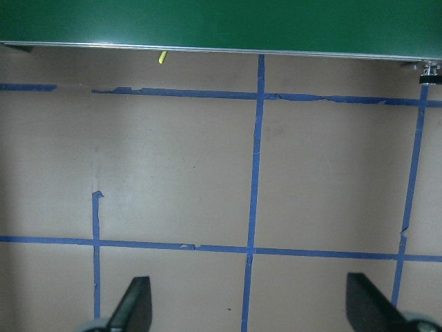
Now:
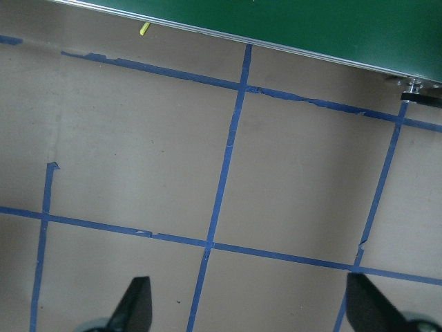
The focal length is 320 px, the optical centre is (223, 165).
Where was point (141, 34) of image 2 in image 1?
[160, 62]
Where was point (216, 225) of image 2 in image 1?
[254, 231]
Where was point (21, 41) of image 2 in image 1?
[55, 87]
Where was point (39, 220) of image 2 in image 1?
[92, 246]
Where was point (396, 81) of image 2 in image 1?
[412, 66]
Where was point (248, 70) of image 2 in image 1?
[263, 79]
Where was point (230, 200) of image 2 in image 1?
[264, 205]
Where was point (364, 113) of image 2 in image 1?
[384, 102]
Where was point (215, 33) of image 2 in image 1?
[226, 51]
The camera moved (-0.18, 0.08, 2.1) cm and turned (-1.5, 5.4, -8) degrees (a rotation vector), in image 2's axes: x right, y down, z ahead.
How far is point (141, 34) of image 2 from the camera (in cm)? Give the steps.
Same point in image 1: (160, 62)
Lens distortion: small
Without the rotation = (160, 62) rotated by (1.5, -5.4, 8) degrees = (144, 40)
Disparity in y = 40 − 34 = 6 px, too small to triangulate
Depth ≈ 42.8 cm
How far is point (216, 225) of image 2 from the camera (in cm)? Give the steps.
Same point in image 1: (254, 231)
Lens distortion: small
Without the rotation = (254, 231) rotated by (1.5, -5.4, 8) degrees = (215, 224)
Disparity in x = 215 − 216 = -1 px, too small to triangulate
Depth ≈ 49.2 cm
